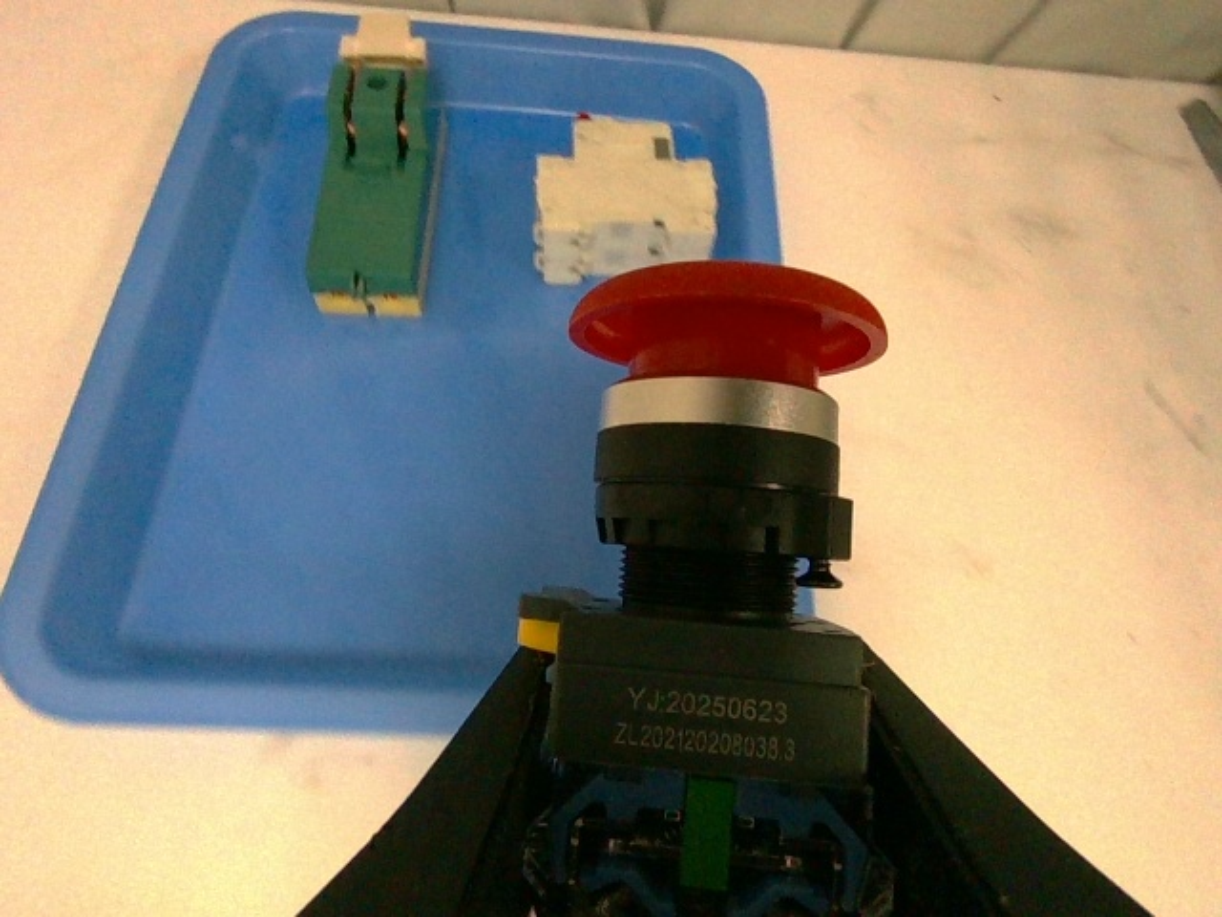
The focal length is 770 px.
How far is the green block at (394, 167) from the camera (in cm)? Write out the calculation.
True size ~ 4.5 cm
Opposite edges: (326, 159), (433, 172)
Apparent size = sqrt((433 - 326)**2 + (172 - 159)**2) = 108 px
Distance = focal length * true size / apparent size = 770 * 4.5 / 108 = 32.1 cm
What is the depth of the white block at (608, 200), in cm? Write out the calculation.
True size ~ 7.6 cm
Opposite edges: (535, 200), (716, 200)
Apparent size = 716 - 535 = 181 px
Distance = focal length * true size / apparent size = 770 * 7.6 / 181 = 32.3 cm
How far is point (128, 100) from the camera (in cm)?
37.0
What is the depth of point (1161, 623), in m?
0.300
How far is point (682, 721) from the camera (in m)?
0.074
